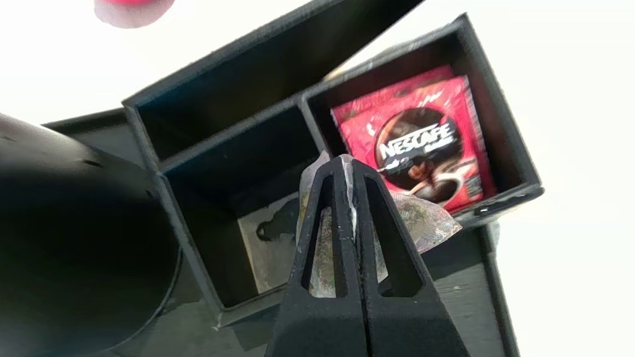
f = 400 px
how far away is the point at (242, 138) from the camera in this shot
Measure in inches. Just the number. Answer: 7.8
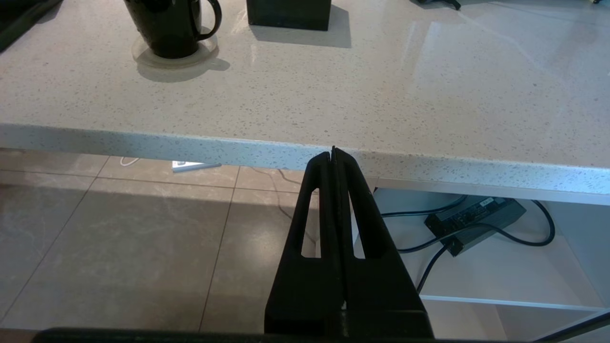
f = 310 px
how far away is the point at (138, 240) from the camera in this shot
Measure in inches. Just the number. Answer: 47.1
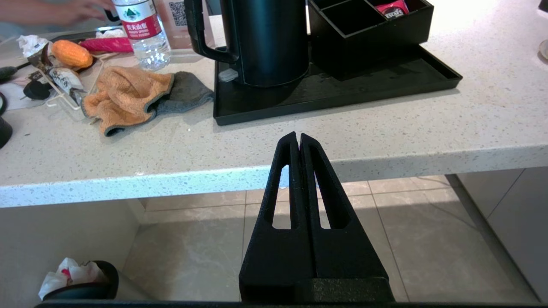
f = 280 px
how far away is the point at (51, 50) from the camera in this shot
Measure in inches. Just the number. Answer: 22.9
